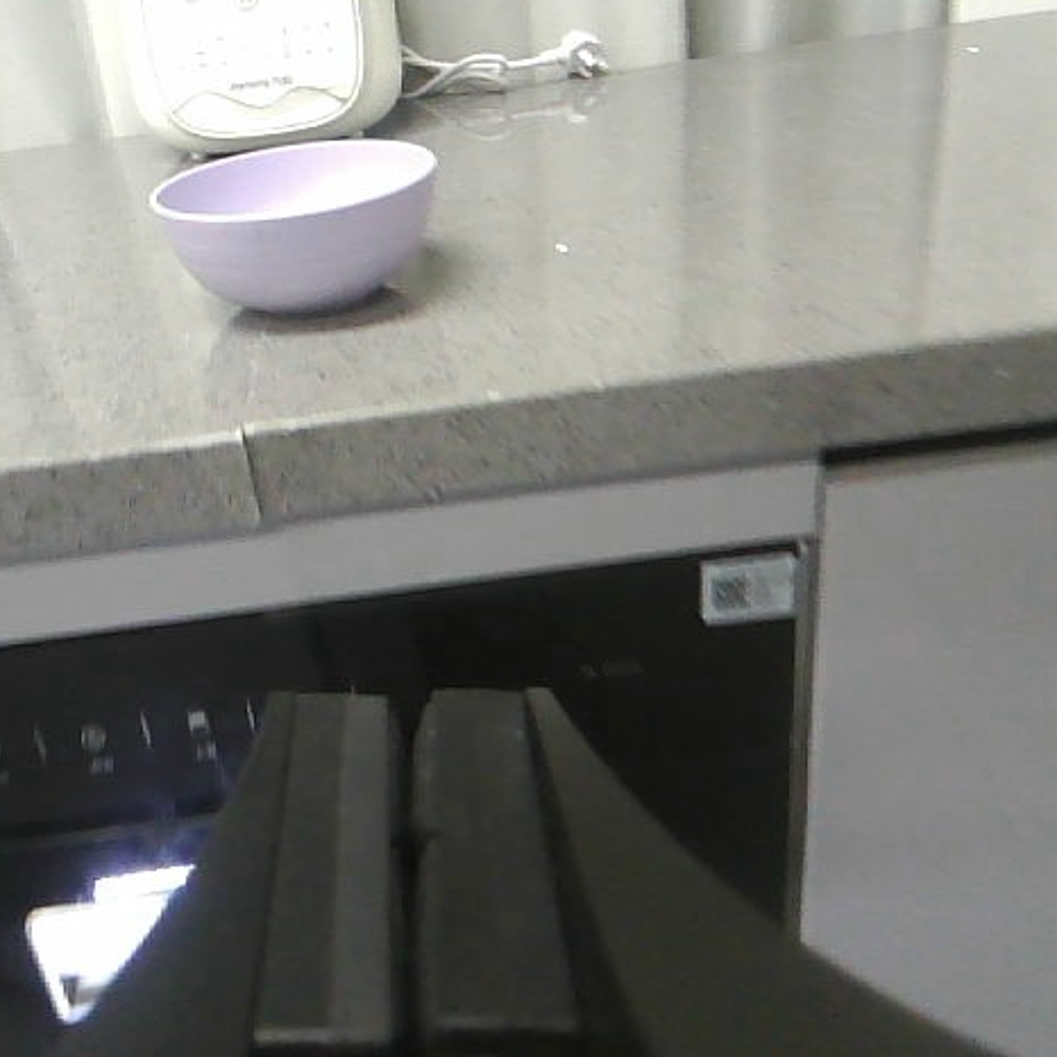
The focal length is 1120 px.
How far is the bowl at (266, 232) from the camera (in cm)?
50.1
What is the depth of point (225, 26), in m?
0.784
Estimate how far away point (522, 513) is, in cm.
45.8
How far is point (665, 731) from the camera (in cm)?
51.9
